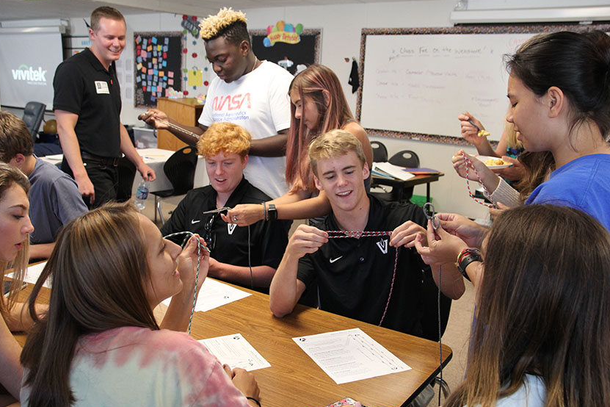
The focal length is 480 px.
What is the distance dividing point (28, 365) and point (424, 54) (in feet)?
19.3

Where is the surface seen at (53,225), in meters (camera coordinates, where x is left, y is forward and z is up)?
(1.26, 2.42, -0.11)

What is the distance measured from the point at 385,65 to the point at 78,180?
4582 mm

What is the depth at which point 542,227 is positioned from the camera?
0.91m

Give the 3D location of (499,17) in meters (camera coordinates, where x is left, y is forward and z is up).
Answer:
(-2.16, 5.36, 2.07)

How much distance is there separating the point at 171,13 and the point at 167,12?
895 mm

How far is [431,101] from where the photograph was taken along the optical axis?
20.0 feet

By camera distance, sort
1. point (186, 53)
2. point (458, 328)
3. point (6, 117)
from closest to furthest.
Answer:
point (6, 117)
point (458, 328)
point (186, 53)

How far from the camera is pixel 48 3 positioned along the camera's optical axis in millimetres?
8298

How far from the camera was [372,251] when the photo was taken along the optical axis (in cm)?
197

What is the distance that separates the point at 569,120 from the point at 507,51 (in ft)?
15.5

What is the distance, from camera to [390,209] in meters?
2.06

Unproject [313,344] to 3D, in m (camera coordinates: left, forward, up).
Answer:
(-0.03, 1.55, -0.45)

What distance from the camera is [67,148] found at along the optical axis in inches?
115

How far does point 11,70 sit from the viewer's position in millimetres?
11401

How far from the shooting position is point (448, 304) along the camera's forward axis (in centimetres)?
191

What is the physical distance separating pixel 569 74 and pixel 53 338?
1.36 meters

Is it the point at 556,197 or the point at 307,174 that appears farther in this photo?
the point at 307,174

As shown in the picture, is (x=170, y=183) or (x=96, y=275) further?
(x=170, y=183)

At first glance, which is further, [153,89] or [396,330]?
[153,89]

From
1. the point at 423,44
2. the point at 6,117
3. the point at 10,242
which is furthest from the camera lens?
the point at 423,44

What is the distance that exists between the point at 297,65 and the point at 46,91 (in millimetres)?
6679

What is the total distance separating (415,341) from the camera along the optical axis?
5.19 ft
